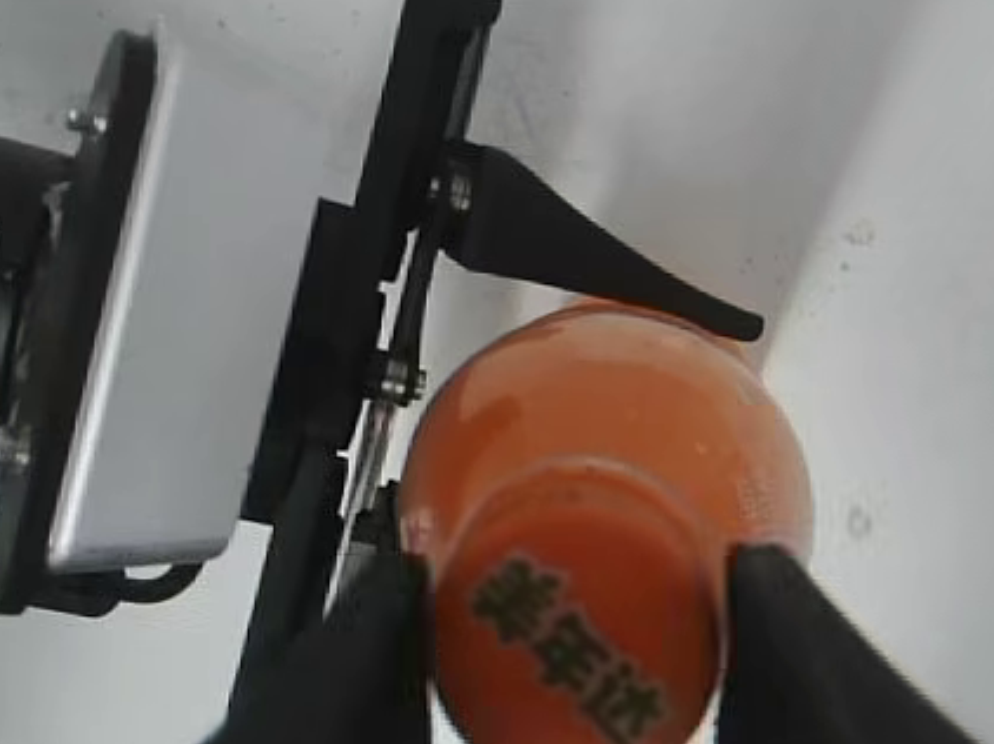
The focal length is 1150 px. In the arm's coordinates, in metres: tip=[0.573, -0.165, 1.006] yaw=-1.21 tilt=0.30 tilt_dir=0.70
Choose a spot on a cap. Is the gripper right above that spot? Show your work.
Cap: pixel (575, 667)
Going straight down, the gripper lands at: (581, 642)
Offset right in the image ~ 0.000 m
Offset up in the image ~ 0.001 m
Image right, in the arm's axes = (cos(yaw), sin(yaw)) = (cos(-1.21), sin(-1.21)) = (0.353, -0.936)
Image up, in the arm's axes = (-sin(yaw), cos(yaw)) = (0.936, 0.353)
Move = offset right * image right + offset up * image up = 0.000 * (0.353, -0.936) + 0.001 * (0.936, 0.353) = (0.001, 0.000) m
Goal = tip + move = (0.573, -0.165) + (0.001, 0.000) = (0.574, -0.165) m
Length of the move = sqrt(0.001**2 + 0.000**2) = 0.001 m
Lined up (within 0.02 m)? 0.001 < 0.02, so yes
